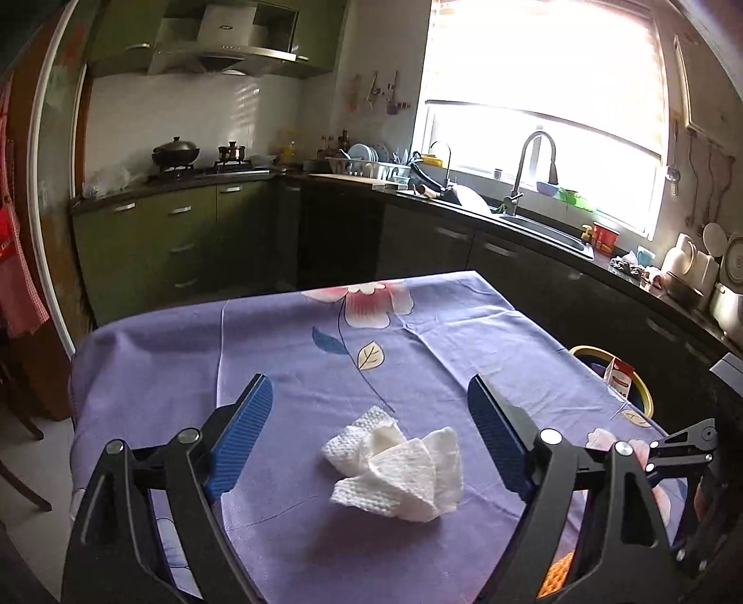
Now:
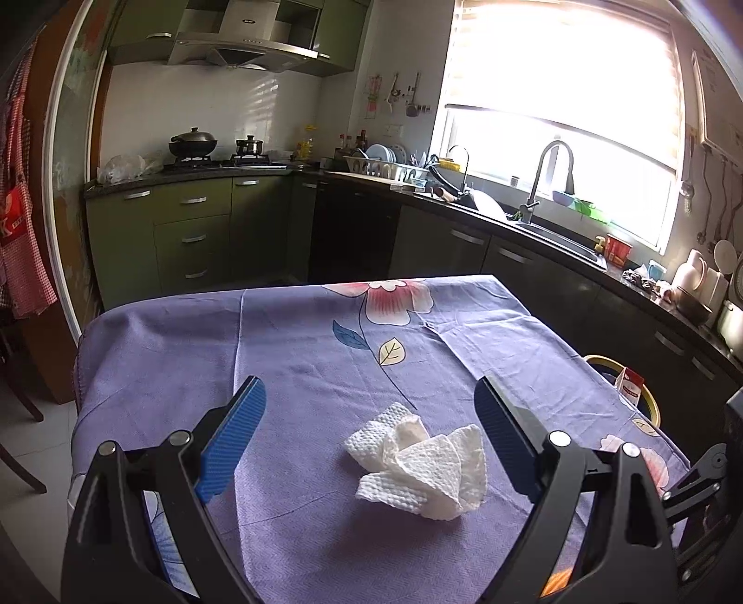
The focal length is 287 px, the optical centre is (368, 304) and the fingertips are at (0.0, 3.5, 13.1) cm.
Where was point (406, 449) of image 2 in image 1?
[381, 453]
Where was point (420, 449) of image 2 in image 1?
[393, 453]
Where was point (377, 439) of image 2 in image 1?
[354, 444]
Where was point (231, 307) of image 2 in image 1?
[212, 320]
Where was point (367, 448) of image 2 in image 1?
[344, 453]
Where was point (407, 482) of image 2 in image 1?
[379, 486]
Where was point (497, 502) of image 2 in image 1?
[477, 503]
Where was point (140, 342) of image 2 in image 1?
[129, 358]
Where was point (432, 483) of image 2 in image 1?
[404, 487]
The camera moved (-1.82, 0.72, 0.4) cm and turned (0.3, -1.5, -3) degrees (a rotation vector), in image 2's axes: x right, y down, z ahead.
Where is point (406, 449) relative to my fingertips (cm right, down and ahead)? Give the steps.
In image 1: (381, 453)
Lens distortion: too large to triangulate
Depth ~ 17.3 cm
Right of the camera ~ 2.5 cm
Down from the camera ~ 9.7 cm
From the fingertips = (right, down, depth) - fingertips = (2.5, 9.7, 17.3) - (0.0, 3.5, 13.1) = (2.5, 6.2, 4.2) cm
Between the fingers? no
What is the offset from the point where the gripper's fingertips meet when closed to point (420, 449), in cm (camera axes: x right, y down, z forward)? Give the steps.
In image 1: (393, 453)
Lens distortion: too large to triangulate
Depth ~ 17.0 cm
Right of the camera ~ 3.4 cm
Down from the camera ~ 9.6 cm
From the fingertips = (right, down, depth) - fingertips = (3.4, 9.6, 17.0) - (0.0, 3.5, 13.1) = (3.4, 6.1, 3.9) cm
Between the fingers? no
